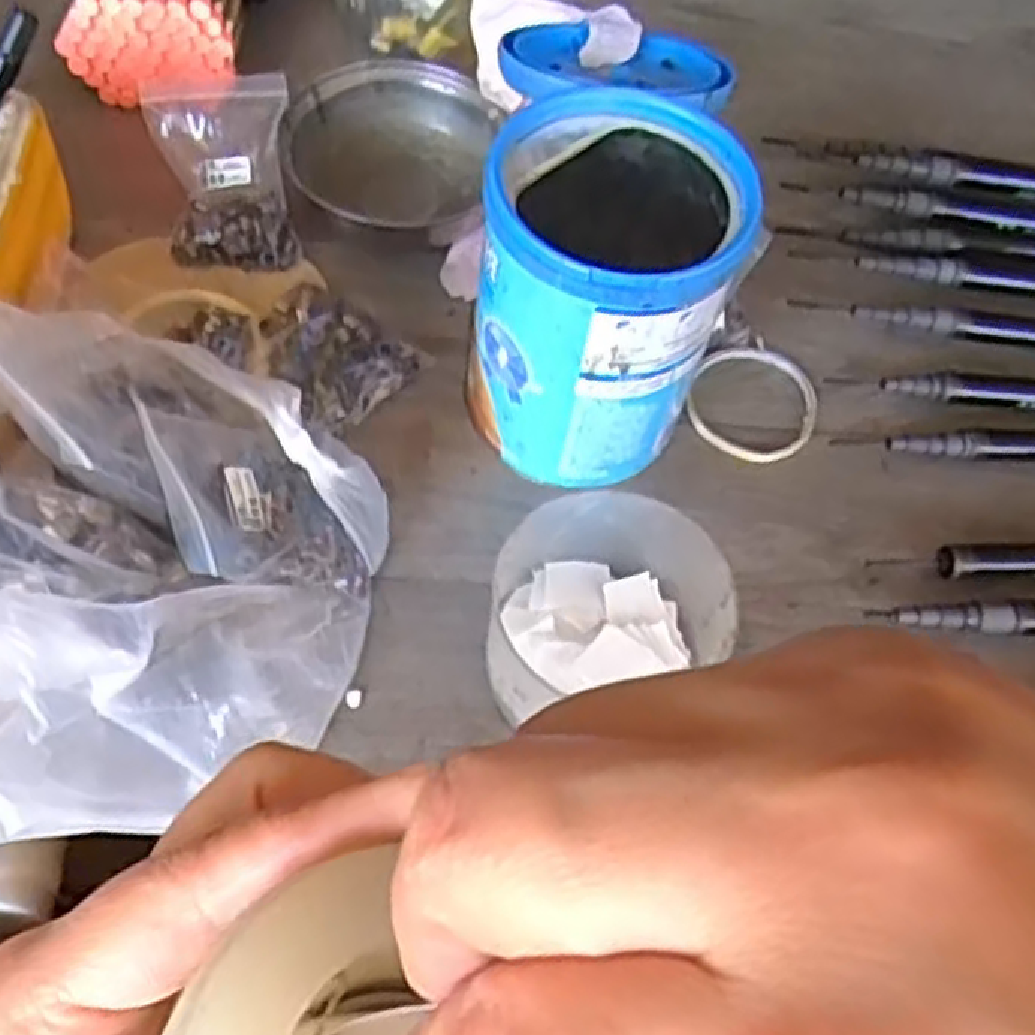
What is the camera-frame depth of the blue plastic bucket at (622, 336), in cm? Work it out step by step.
Edge pixels: (609, 86), (609, 486)
Real size across the line of sight ≈ 21.4 cm
Size in pixels = 486 - 86 = 400 px
Focal length ≈ 1080 px
Distance = focal length · real size / size in pixels = 1080 · 21.4 / 400 = 57.8 cm
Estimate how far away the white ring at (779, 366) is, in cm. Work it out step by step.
Edge pixels: (685, 405), (817, 405)
Real size across the line of sight ≈ 8.1 cm
Size in pixels = 817 - 685 = 132 px
Distance = focal length · real size / size in pixels = 1080 · 8.1 / 132 = 66.3 cm
